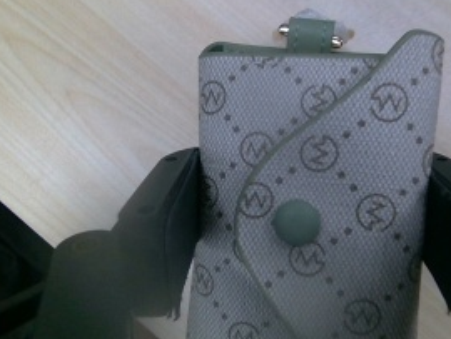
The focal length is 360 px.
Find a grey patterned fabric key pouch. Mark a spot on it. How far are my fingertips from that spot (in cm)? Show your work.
Where the fingertips would meet: at (297, 172), depth: about 11.2 cm
Grey patterned fabric key pouch: at (319, 114), depth: about 7.9 cm
Forward = object depth - fingertip depth = 7.9 - 11.2 = -3.3 cm
Right of the fingertips: about 0.2 cm
Down from the fingertips: about -1.5 cm
Distance = sqrt(forward^2 + right^2 + down^2) = sqrt((-3.3)^2 + 0.2^2 + (-1.5)^2) = 3.6 cm
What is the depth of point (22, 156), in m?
0.179
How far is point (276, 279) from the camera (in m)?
0.084
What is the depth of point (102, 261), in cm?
6.2
